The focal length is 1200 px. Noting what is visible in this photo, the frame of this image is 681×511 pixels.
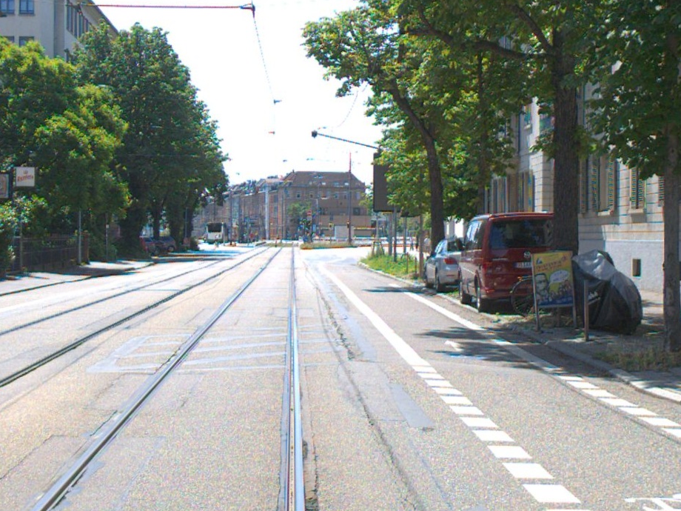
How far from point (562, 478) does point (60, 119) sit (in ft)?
163

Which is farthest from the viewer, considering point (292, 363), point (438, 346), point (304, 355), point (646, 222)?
point (646, 222)

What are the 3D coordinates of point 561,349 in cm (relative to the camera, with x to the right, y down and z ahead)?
(325, 132, 1770)

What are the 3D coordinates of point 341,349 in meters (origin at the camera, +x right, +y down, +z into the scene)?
(0.02, 1.25, 16.83)

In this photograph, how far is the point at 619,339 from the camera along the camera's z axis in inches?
740

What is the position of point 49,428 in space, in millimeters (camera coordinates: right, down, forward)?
(-2317, 1310, 9478)

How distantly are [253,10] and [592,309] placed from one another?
26.3 feet

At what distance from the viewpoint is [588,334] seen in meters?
18.6

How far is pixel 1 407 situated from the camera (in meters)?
10.5

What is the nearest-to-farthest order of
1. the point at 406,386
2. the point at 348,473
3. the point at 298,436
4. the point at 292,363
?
the point at 348,473 < the point at 298,436 < the point at 406,386 < the point at 292,363

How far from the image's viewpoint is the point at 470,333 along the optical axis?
20763 mm

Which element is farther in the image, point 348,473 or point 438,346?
point 438,346

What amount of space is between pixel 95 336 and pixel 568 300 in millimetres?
7861

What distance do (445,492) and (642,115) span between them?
899 centimetres

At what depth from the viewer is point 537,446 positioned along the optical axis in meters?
9.01

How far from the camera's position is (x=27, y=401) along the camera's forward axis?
10.9 m

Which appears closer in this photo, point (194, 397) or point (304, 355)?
point (194, 397)

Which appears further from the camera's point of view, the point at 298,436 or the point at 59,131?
the point at 59,131

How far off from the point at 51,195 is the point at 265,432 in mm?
45875

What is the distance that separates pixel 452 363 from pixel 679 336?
510cm

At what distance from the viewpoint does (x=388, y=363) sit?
593 inches

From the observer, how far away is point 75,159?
52346 millimetres

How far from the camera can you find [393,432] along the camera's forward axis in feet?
31.3
